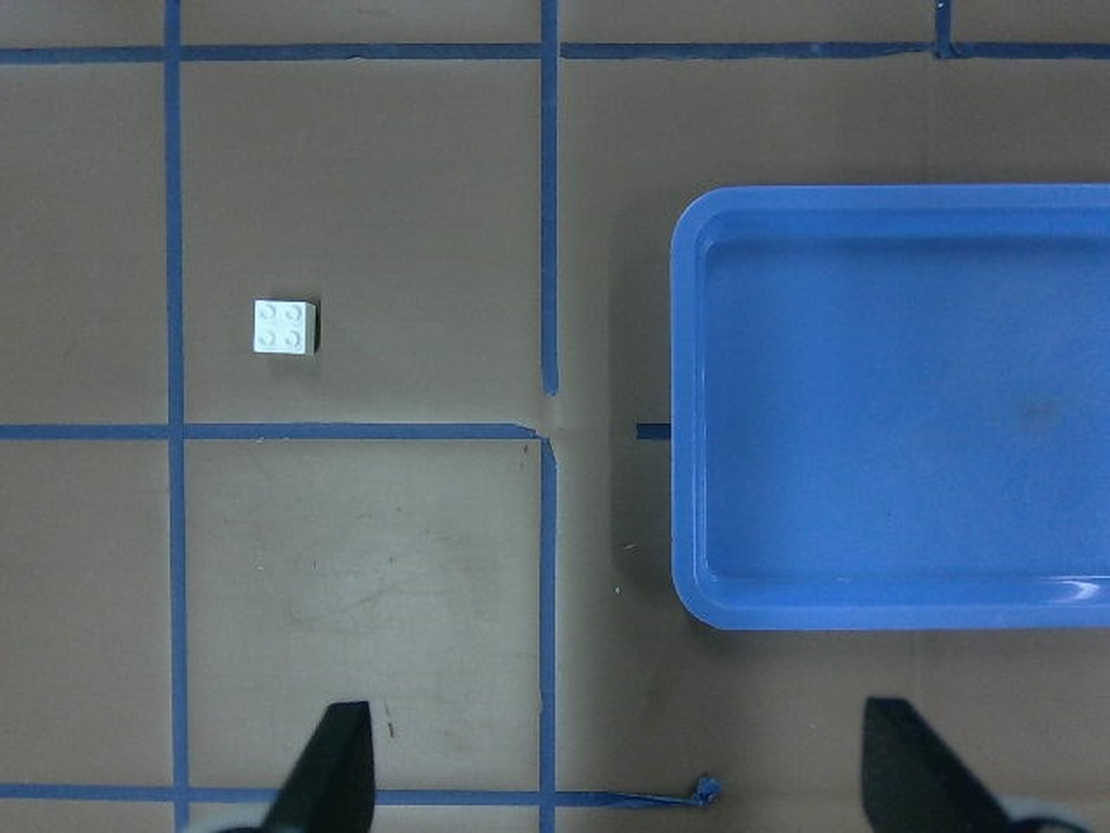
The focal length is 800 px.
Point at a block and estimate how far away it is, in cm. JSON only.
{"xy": [283, 325], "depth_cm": 50.5}
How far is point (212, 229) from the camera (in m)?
0.52
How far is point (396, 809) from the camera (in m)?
0.53
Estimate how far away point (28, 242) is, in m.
0.52
